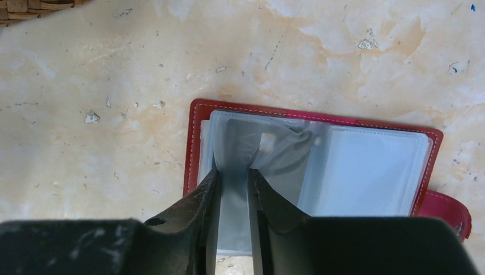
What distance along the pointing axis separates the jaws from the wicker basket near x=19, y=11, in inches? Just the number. 1.8
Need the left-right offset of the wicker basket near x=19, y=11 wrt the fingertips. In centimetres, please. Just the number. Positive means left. 10.7
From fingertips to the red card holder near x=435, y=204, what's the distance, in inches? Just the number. 5.4
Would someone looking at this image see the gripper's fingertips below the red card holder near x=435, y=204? no
